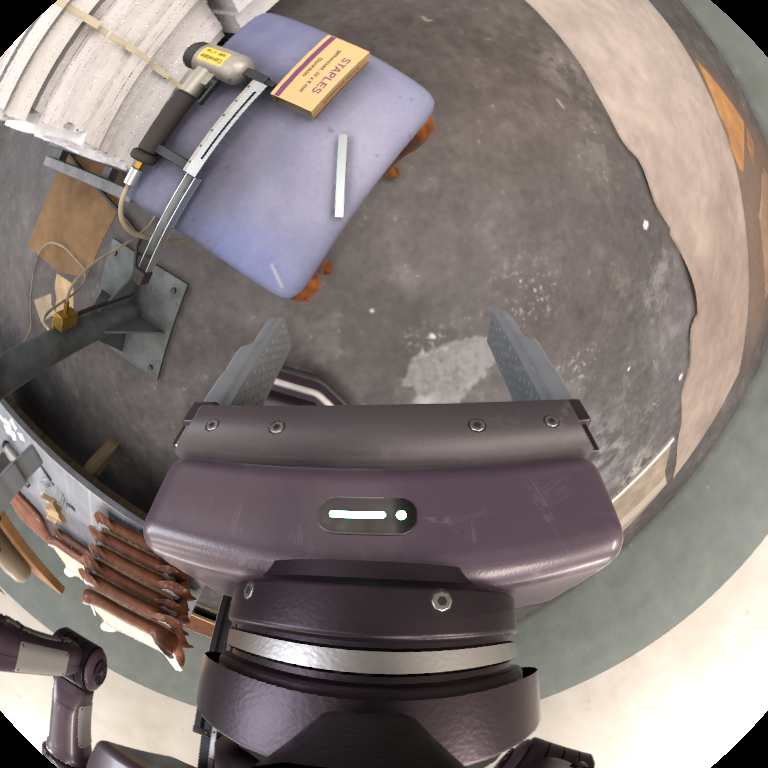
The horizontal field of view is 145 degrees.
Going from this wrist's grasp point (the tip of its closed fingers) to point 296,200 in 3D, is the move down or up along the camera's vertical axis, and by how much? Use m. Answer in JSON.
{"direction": "up", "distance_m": 0.198}

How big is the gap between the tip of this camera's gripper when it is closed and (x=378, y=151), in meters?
0.293

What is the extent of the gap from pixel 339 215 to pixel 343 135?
108 millimetres

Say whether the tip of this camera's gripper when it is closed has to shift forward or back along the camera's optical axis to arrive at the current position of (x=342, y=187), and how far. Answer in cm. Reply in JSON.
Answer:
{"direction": "forward", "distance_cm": 15.0}

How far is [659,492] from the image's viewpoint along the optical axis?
145.2 centimetres

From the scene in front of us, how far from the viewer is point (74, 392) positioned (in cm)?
86.5

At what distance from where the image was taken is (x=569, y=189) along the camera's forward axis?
69.6cm

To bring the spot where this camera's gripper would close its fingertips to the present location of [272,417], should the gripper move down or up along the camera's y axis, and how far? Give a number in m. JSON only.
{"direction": "down", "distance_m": 0.040}

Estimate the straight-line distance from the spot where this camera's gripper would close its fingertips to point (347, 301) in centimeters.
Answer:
70.4

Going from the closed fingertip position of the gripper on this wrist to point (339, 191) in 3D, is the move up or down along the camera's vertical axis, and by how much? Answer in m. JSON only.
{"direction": "up", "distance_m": 0.201}

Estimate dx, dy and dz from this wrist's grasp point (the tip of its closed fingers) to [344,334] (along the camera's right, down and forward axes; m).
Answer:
(-0.116, -0.113, 0.708)

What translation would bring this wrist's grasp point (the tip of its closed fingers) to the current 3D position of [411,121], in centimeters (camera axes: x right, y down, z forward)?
(3.3, -30.3, 12.2)

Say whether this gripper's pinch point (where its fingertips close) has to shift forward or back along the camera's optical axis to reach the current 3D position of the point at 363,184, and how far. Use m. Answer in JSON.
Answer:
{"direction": "forward", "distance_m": 0.161}

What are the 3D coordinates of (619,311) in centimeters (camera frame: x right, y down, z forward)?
(88.2, -27.2, 87.8)

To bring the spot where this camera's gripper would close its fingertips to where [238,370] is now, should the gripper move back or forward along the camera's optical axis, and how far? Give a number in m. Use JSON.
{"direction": "back", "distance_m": 0.043}

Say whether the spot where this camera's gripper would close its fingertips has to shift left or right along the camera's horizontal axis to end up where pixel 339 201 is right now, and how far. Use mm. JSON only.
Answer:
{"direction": "left", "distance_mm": 55}

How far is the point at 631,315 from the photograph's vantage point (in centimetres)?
88.6

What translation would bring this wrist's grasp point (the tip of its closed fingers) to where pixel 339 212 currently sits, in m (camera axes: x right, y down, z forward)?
(-0.056, -0.177, 0.164)
